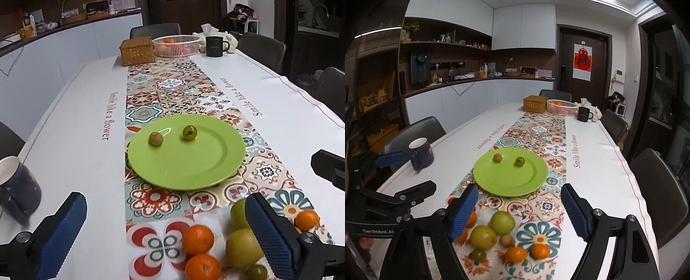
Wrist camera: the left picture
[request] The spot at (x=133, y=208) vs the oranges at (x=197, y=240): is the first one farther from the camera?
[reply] yes
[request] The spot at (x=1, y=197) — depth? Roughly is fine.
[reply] 24 centimeters
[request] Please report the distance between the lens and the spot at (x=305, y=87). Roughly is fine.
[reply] 179 centimeters
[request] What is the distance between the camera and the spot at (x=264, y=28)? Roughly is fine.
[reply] 181 centimeters
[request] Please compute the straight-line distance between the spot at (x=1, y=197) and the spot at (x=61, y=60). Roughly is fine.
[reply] 195 centimeters
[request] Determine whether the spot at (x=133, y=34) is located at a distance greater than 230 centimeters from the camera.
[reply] no
